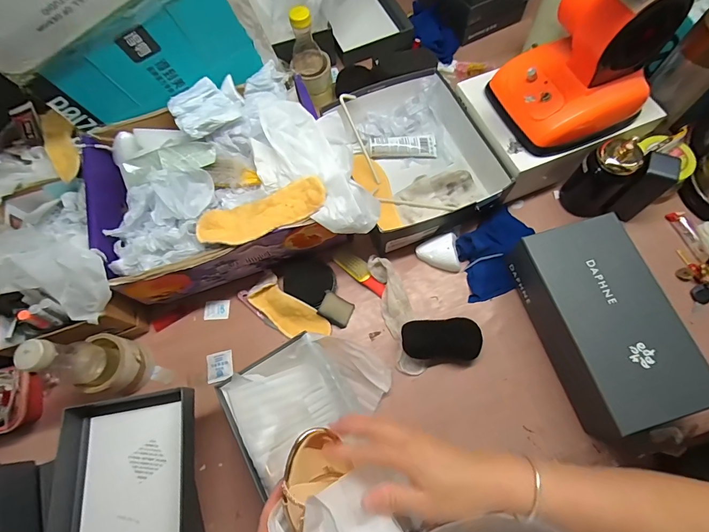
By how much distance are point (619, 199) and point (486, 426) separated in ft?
1.500

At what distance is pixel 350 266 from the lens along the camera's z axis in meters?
0.667

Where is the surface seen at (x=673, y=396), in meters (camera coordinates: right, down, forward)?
(0.418, 0.172, 0.480)

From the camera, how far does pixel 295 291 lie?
64.8 cm

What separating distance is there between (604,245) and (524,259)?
0.111m

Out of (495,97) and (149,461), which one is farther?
(495,97)

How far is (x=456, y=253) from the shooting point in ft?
2.176

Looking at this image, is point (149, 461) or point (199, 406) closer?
point (149, 461)

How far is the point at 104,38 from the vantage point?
53.3cm

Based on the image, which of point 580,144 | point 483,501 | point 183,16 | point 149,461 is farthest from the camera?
point 580,144

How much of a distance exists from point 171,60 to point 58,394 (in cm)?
60.3

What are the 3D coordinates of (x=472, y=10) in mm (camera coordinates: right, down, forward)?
(256, -556, 797)

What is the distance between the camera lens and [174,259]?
1.862 feet

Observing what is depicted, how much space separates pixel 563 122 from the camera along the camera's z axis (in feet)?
1.938

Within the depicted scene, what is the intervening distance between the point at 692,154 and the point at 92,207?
1032 millimetres

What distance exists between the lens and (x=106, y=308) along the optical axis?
569mm

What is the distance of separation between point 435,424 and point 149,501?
41.1cm

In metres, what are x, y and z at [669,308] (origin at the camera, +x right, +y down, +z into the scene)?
(0.446, 0.060, 0.519)

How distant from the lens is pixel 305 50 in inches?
29.43

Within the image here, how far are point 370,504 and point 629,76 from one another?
71.3 centimetres

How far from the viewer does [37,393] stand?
2.076 ft

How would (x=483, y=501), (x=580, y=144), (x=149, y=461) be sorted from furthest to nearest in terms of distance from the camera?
(x=580, y=144)
(x=149, y=461)
(x=483, y=501)

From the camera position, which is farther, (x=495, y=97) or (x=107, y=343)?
(x=495, y=97)
